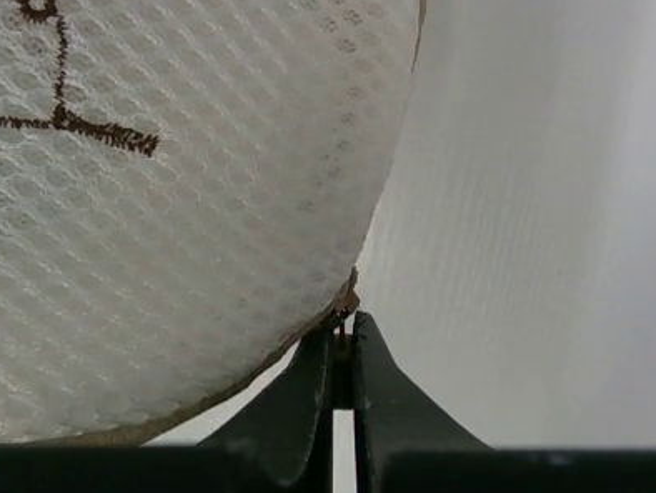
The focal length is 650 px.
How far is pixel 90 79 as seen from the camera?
0.336 ft

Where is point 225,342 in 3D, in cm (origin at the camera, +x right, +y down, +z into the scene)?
(-1.8, 1.7, 11.7)

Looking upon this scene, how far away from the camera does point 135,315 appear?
110 millimetres

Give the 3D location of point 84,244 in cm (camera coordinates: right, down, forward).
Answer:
(-3.9, 0.0, 10.6)

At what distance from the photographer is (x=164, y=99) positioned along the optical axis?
4.18 inches

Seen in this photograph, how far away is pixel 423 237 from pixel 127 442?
0.443 ft

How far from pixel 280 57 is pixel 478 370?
15.8 cm

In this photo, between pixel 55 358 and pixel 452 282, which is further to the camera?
pixel 452 282

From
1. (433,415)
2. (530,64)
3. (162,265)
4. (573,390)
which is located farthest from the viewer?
(573,390)

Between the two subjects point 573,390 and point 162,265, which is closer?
point 162,265

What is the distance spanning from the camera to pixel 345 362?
0.387 ft

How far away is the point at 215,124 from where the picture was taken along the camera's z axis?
0.110 m

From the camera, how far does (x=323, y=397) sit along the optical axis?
0.322 ft

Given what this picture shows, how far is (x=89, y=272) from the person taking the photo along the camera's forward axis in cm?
10.6

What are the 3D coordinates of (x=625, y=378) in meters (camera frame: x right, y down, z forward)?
(0.113, 0.050, 0.244)

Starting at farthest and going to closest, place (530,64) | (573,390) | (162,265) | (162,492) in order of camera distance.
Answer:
(573,390)
(530,64)
(162,265)
(162,492)

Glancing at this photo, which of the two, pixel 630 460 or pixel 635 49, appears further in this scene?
pixel 635 49

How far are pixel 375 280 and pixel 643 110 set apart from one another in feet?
0.365

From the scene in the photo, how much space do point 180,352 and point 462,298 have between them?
13.6 cm

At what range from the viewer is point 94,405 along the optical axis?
108mm

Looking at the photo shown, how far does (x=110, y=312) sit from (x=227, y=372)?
0.91 inches

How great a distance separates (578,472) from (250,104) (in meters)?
0.090

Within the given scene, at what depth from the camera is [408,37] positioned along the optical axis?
0.125 meters
